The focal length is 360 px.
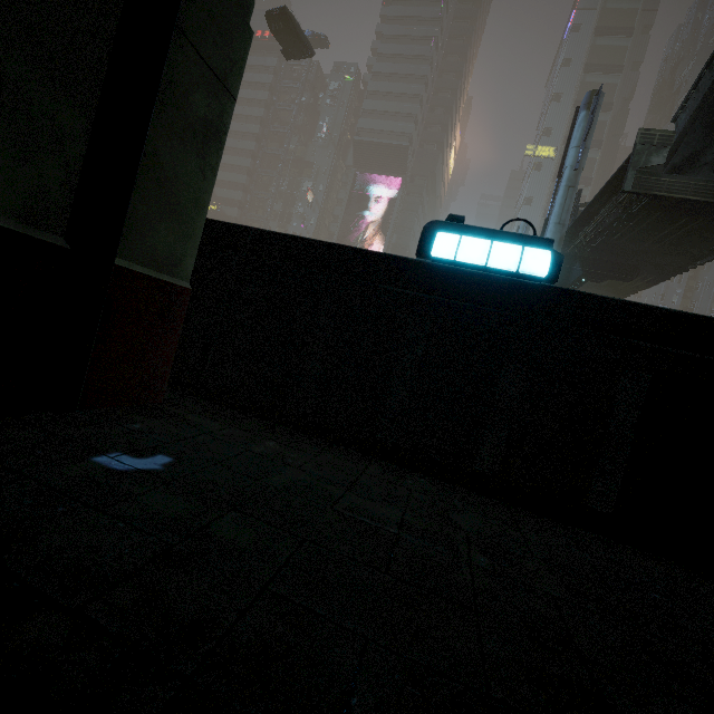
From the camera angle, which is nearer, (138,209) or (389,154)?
(138,209)

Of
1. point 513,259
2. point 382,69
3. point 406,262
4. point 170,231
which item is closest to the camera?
point 170,231

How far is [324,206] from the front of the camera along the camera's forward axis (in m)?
64.3

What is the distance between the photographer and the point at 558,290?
3238 millimetres

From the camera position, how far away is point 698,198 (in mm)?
10227

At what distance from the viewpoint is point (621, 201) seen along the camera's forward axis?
12.5 meters

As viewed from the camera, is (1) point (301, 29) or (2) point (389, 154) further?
(2) point (389, 154)

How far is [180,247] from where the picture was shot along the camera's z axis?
3129 mm

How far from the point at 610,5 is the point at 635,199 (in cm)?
7478

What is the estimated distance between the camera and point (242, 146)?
207ft

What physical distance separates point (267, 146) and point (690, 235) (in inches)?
2706

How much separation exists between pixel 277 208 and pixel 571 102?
52056 mm

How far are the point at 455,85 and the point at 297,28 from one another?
1868 inches

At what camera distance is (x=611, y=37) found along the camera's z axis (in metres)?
56.5

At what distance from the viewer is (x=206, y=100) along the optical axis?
2996 millimetres

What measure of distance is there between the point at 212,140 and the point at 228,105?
1.24ft

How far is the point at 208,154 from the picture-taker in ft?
10.3

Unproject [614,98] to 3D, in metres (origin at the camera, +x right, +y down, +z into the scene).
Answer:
(40.29, -40.47, 55.94)

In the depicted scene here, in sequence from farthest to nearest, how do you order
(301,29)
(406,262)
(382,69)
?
(382,69)
(301,29)
(406,262)

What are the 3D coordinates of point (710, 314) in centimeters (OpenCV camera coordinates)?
(4843, -589, 4897)

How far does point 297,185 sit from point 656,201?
61.6 m

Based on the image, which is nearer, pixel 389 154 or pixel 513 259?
pixel 513 259

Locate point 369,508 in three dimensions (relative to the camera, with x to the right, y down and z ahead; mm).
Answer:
(83, 983, 2320)
